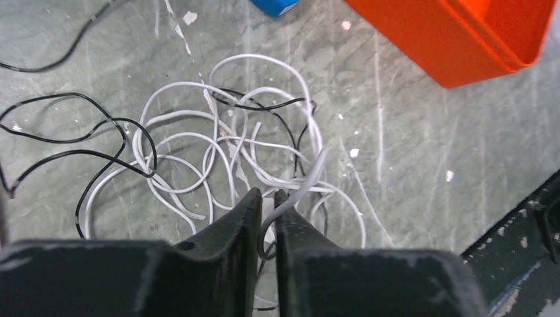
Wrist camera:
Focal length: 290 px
From the fingertips, the distance to the orange box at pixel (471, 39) comes to 17.3 centimetres.
